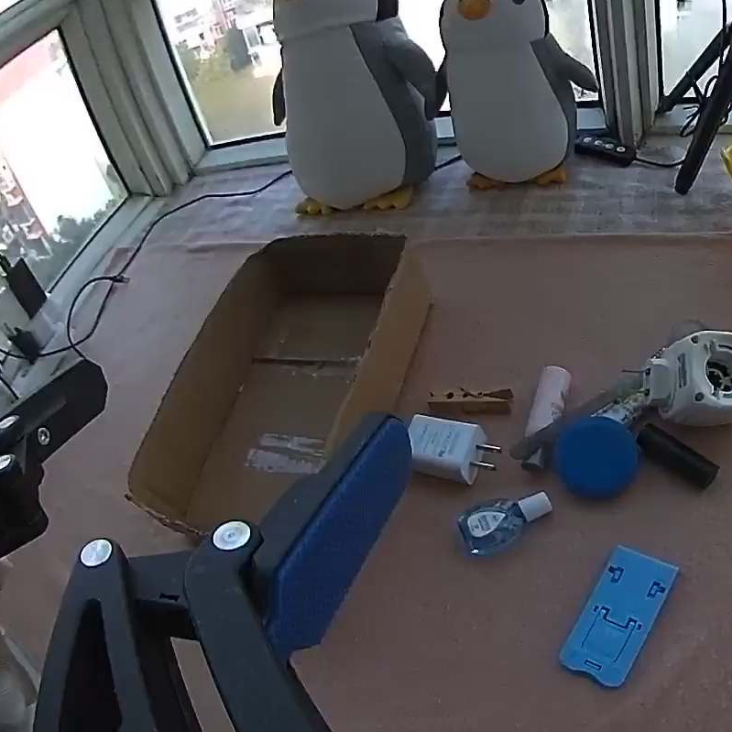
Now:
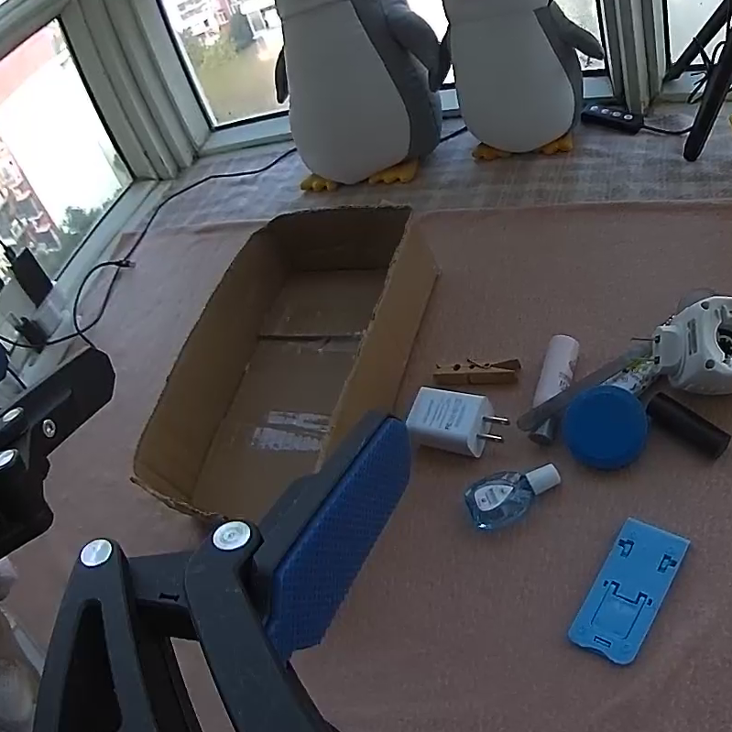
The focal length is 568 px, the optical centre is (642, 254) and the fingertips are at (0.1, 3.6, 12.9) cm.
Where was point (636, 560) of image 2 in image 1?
[626, 586]
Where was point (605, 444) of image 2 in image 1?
[595, 473]
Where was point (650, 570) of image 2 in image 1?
[640, 596]
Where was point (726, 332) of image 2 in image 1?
[716, 365]
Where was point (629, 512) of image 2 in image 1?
[619, 540]
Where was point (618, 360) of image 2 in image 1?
[609, 391]
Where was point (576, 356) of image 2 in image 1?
[568, 387]
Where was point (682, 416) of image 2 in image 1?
[671, 447]
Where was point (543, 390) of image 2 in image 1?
[535, 420]
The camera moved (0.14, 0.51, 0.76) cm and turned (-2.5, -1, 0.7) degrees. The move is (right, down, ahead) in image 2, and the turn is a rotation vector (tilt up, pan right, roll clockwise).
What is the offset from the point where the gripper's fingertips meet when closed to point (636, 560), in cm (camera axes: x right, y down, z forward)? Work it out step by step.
Same point in image 1: (626, 586)
Lens distortion: too large to triangulate
Depth by eye ≈ 26.6 cm
Right of the camera ≈ -0.3 cm
Down from the camera ≈ 16.0 cm
From the fingertips = (right, down, depth) - fingertips = (-0.3, 16.0, 26.6) - (0.1, 3.6, 12.9) = (-0.4, 12.4, 13.7) cm
Between the fingers? no
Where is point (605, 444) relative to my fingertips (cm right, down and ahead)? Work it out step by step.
Same point in image 1: (595, 473)
Lens distortion: small
Without the rotation = (595, 473) rotated by (2.5, 1, -0.7) degrees = (608, 445)
Parallax in x = 608 - 605 = 3 px, too small to triangulate
Depth by eye ≈ 30.9 cm
Right of the camera ≈ -2.1 cm
Down from the camera ≈ 10.8 cm
From the fingertips = (right, down, depth) - fingertips = (-2.1, 10.8, 30.9) - (0.1, 3.6, 12.9) = (-2.2, 7.2, 18.0) cm
Between the fingers? no
